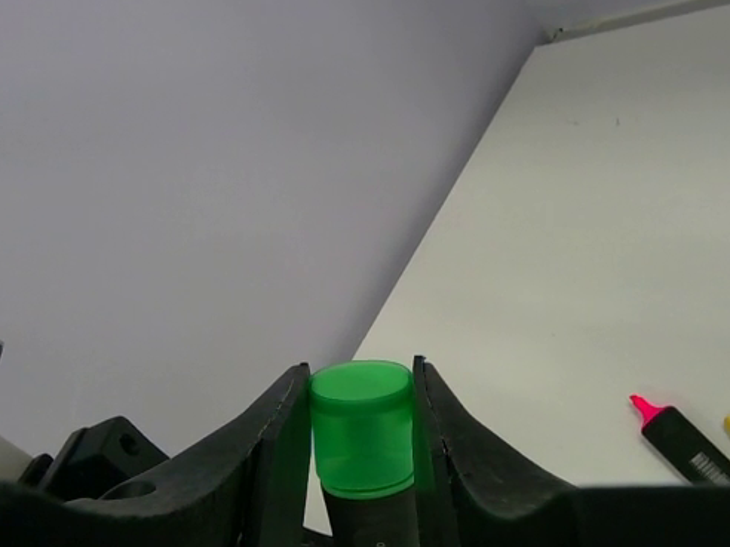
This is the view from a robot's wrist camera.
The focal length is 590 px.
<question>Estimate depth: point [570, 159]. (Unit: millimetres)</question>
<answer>Close to 576 mm.</answer>
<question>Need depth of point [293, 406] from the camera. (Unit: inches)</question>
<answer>The camera is 4.4 in from point [293, 406].</answer>
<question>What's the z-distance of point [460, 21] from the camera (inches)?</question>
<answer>That's 27.2 in.</answer>
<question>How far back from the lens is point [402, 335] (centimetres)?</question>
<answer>Maybe 60.6 cm.</answer>
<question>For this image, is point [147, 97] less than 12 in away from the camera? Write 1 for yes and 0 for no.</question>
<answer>0</answer>
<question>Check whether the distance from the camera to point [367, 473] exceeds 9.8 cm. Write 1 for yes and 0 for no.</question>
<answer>1</answer>
